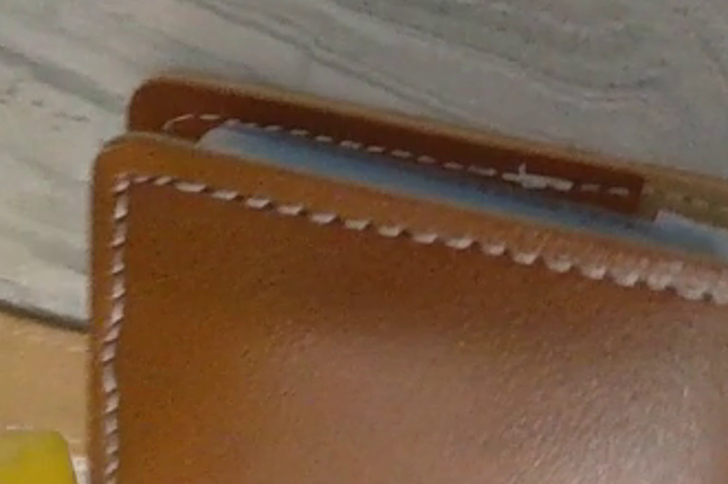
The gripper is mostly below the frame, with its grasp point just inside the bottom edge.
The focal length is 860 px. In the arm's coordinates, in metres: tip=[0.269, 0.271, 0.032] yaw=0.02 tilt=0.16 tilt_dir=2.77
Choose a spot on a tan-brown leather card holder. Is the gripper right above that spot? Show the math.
Tan-brown leather card holder: at (414, 427)
Going straight down, the gripper lands at: (467, 467)
Error right in the picture ≈ -0.005 m
Error up in the picture ≈ 0.010 m
Picture right, in the arm's axes = (cos(yaw), sin(yaw)) = (cos(0.02), sin(0.02)) = (1.000, 0.020)
Picture up, in the arm's axes = (-sin(yaw), cos(yaw)) = (-0.020, 1.000)
Move = error right × picture right + error up × picture up = -0.005 × (1.000, 0.020) + 0.010 × (-0.020, 1.000) = (-0.005, 0.010) m
Target = tip + move = (0.269, 0.271) + (-0.005, 0.010) = (0.264, 0.281) m
Length of the move = √((-0.005)² + 0.010²) = 0.011 m
Lined up (within 0.02 m)? 0.011 < 0.02, so yes
